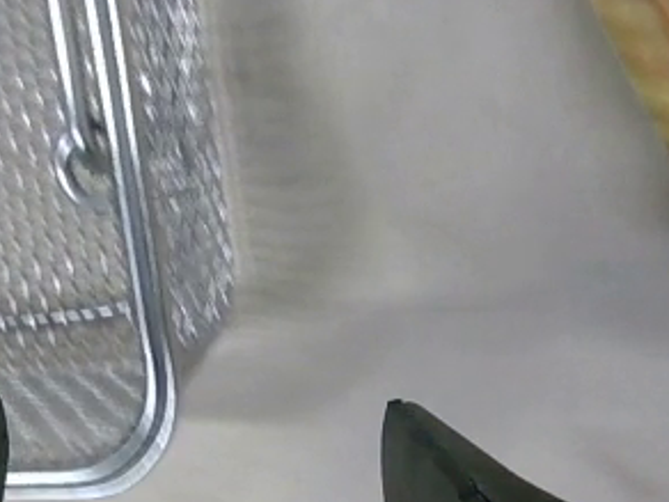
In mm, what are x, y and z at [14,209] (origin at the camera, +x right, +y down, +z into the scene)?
(-88, -12, 240)

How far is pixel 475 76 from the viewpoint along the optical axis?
0.212 metres

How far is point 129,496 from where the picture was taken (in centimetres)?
25.1

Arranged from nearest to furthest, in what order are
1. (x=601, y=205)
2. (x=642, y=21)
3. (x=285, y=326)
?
(x=642, y=21) < (x=601, y=205) < (x=285, y=326)

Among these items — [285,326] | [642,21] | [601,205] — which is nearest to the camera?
[642,21]

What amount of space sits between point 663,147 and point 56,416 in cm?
17.2

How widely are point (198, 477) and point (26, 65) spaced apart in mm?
121

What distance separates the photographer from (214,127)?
0.738 ft

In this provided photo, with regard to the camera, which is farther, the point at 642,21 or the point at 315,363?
the point at 315,363

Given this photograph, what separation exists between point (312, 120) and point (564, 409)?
0.092m

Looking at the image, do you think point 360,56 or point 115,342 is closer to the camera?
point 360,56

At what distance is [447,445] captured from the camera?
11.9cm

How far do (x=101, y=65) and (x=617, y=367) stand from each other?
13.6 cm

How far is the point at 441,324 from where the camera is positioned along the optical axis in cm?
22.4

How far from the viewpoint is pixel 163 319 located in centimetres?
16.8

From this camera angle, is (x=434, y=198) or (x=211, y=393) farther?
(x=211, y=393)

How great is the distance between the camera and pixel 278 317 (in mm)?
232

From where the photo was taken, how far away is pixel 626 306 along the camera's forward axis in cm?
21.5

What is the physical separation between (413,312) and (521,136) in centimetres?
4.8

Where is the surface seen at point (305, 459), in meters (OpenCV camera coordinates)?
(-0.008, 0.056, 0.238)

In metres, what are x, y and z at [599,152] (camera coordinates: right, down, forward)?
(0.058, -0.021, 0.210)

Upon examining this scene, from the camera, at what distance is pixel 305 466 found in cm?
23.8

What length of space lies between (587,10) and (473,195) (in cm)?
4.6
